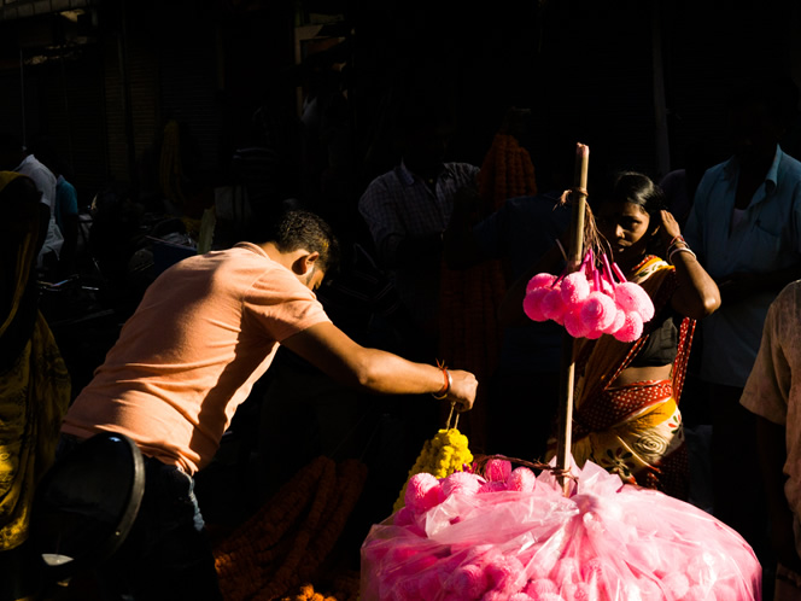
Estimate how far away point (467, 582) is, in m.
2.65
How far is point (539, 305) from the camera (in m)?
2.84
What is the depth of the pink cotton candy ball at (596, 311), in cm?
275.6
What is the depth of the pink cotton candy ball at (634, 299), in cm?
286.3
